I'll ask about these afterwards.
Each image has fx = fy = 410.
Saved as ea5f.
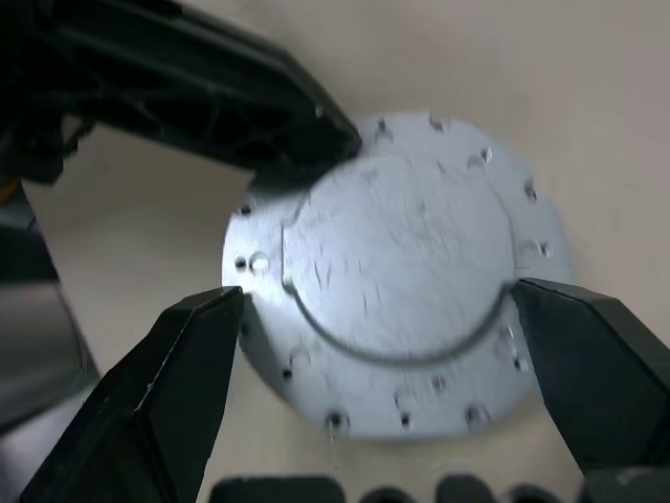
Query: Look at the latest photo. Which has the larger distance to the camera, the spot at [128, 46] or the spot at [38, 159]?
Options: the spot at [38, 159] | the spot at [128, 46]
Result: the spot at [38, 159]
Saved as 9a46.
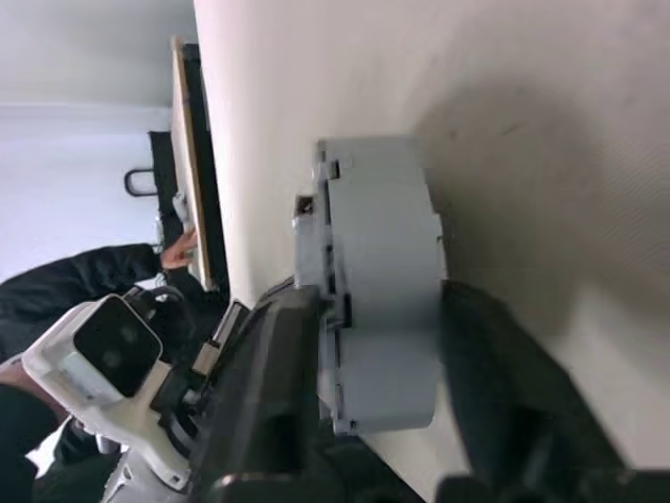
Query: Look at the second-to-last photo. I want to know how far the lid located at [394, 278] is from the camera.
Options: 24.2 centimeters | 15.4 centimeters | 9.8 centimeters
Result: 9.8 centimeters
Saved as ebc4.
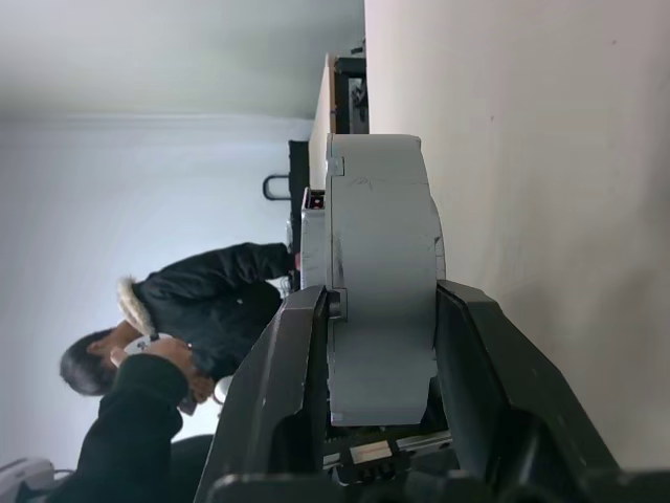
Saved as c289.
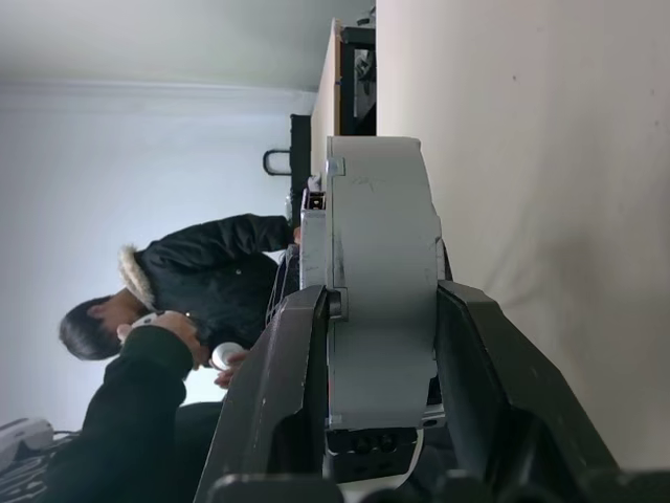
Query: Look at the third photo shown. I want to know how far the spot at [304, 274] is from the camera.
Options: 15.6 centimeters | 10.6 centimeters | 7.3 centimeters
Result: 10.6 centimeters
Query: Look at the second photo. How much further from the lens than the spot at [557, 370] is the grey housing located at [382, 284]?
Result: 2.1 centimeters
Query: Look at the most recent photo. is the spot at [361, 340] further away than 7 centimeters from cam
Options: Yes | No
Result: Yes
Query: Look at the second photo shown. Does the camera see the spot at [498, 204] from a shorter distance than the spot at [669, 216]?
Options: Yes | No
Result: No
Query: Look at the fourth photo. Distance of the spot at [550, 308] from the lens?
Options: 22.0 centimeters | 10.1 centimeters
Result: 22.0 centimeters
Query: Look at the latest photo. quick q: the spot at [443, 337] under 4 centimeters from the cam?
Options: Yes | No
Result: No
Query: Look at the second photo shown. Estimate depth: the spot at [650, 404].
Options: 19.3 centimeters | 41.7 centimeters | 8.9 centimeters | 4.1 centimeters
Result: 8.9 centimeters
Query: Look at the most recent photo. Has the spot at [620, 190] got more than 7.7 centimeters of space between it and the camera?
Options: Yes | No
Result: Yes
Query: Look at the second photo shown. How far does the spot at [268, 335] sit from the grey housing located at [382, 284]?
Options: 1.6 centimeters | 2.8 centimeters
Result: 2.8 centimeters
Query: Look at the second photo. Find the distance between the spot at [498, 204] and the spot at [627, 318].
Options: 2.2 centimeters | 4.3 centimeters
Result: 4.3 centimeters
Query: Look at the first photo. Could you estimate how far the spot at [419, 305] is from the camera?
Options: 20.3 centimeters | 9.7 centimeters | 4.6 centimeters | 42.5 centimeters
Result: 9.7 centimeters
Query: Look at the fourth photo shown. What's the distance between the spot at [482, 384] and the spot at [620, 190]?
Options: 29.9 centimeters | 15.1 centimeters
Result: 15.1 centimeters
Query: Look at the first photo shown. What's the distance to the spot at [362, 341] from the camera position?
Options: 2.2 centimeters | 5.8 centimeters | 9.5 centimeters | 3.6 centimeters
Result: 9.5 centimeters
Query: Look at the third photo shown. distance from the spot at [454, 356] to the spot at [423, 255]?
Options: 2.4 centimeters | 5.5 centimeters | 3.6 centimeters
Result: 2.4 centimeters
